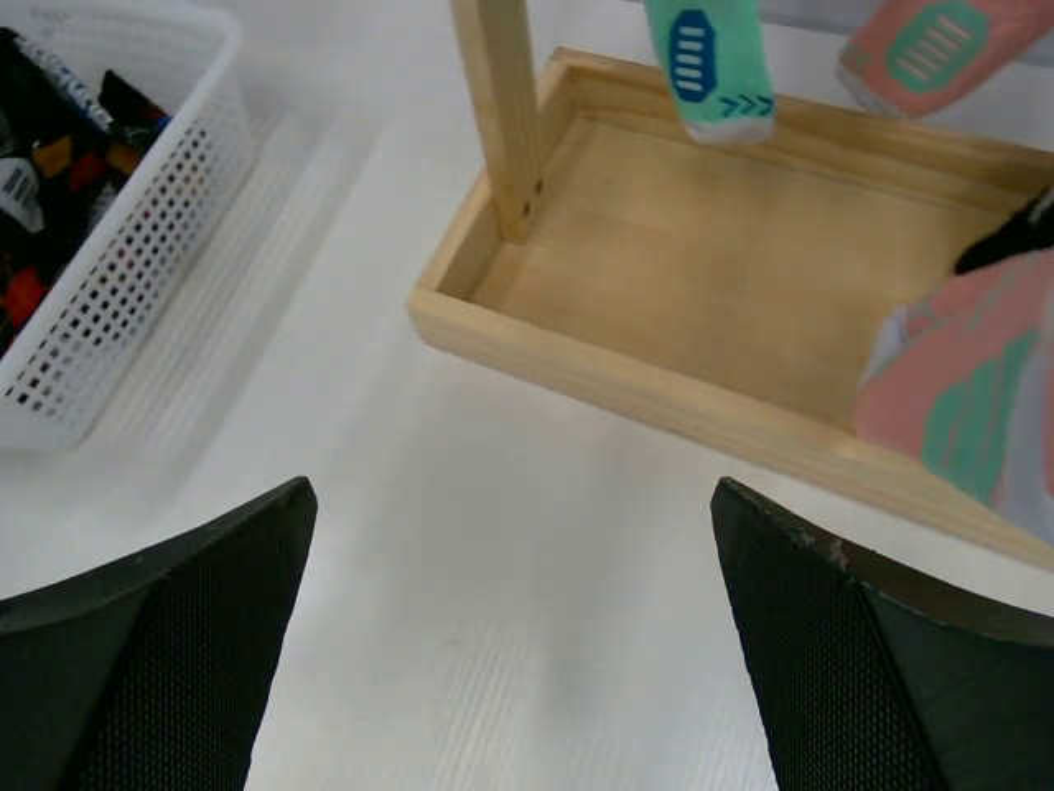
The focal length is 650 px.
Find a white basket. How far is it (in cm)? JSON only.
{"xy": [68, 358], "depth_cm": 39.5}
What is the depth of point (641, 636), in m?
0.35
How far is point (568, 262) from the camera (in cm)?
44.8
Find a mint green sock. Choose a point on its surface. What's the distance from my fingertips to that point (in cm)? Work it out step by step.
Where the fingertips would meet: at (510, 488), depth ≈ 14.9 cm
Mint green sock: at (708, 40), depth ≈ 33.5 cm
Ahead = object depth - fingertip depth = 33.5 - 14.9 = 18.6 cm
Right of the fingertips ≈ 9.9 cm
Down from the fingertips ≈ -20.9 cm
Distance = √(ahead² + right² + down²) = √(18.6² + 9.9² + (-20.9)²) = 29.7 cm
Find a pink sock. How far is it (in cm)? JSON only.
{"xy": [924, 53], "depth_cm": 36.5}
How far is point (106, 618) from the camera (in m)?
0.07
